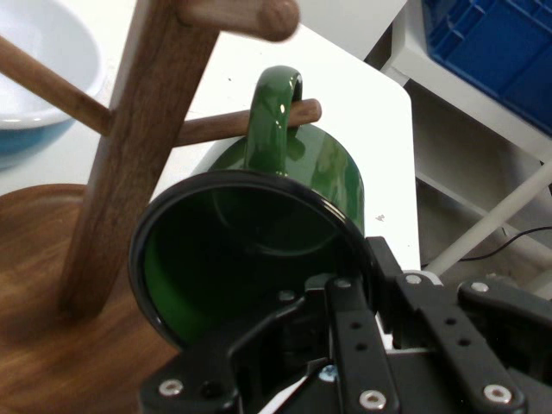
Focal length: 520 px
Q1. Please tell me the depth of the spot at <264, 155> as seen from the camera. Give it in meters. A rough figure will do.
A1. About 0.17 meters

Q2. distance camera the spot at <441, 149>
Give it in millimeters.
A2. About 1442 millimeters

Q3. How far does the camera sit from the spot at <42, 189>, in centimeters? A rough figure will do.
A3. About 33 centimeters

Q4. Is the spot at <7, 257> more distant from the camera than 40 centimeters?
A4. No

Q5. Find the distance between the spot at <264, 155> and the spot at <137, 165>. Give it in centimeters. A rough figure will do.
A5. About 6 centimeters

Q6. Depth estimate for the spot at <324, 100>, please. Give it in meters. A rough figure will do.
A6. About 0.60 meters

